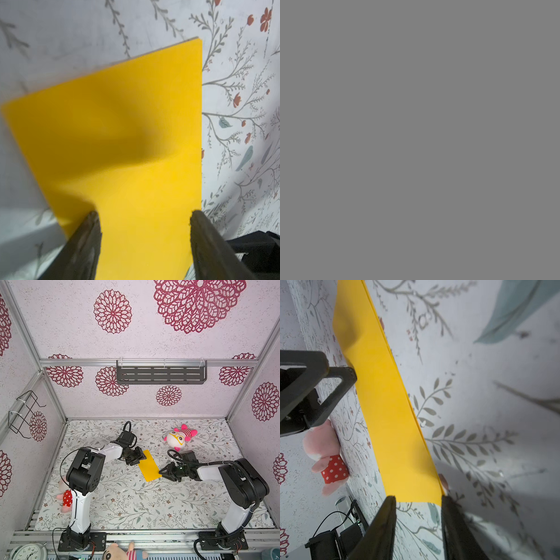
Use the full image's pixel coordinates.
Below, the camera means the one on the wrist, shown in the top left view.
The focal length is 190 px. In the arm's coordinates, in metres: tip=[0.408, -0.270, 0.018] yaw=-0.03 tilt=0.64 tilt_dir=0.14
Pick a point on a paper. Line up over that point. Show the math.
Paper: pixel (121, 127)
Going straight down, the gripper lands at: (128, 200)
Gap right in the image ≈ -0.001 m
Gap up in the image ≈ 0.043 m
Image right, in the arm's axes = (cos(yaw), sin(yaw)) = (cos(-0.03), sin(-0.03)) = (1.000, -0.030)
Image up, in the arm's axes = (-sin(yaw), cos(yaw)) = (0.030, 1.000)
Move = gap right × image right + gap up × image up = -0.001 × (1.000, -0.030) + 0.043 × (0.030, 1.000) = (0.000, 0.043) m
New position = tip + move = (0.408, -0.270) + (0.000, 0.043) = (0.408, -0.227) m
Distance to move = √(0.000² + 0.043²) = 0.043 m
Lined up before moving (within 0.02 m)? 0.043 ≥ 0.02, so no
